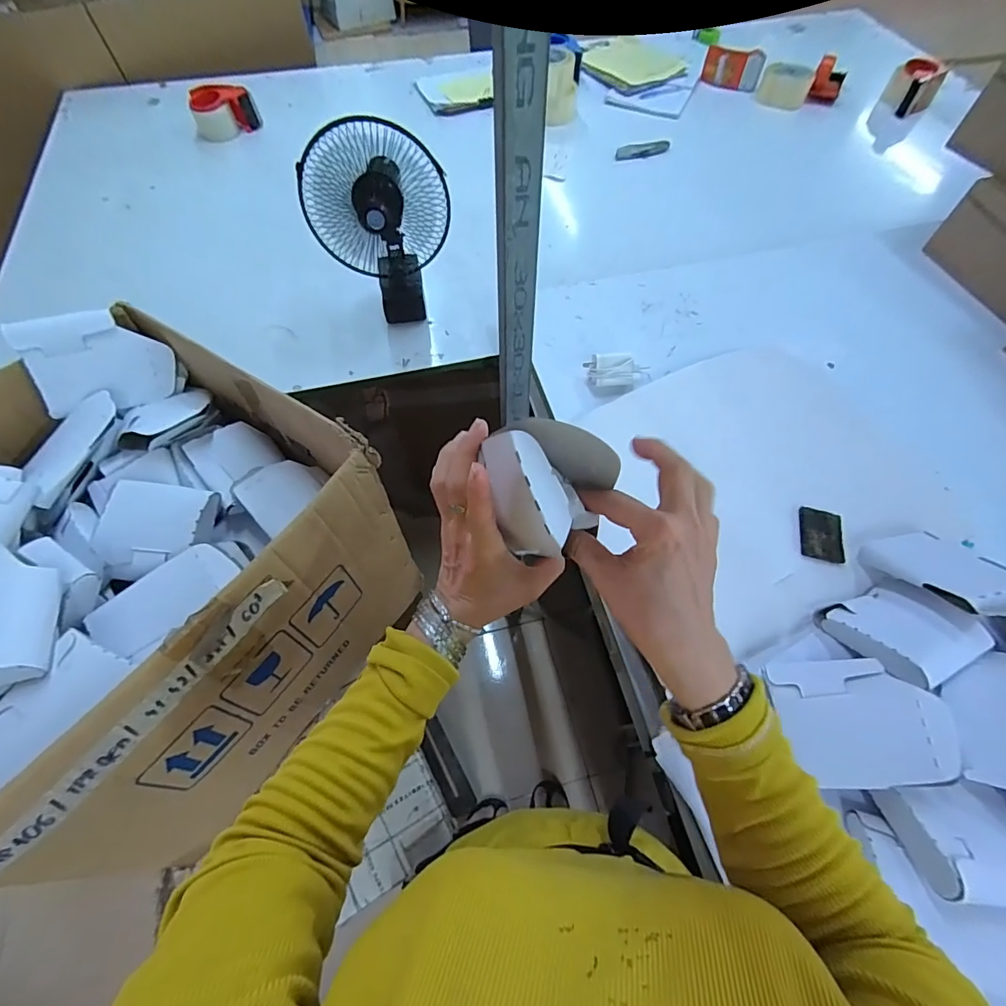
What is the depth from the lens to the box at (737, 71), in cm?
132.2
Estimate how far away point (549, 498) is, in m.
0.289
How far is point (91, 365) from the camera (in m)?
0.595
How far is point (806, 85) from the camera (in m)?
1.266
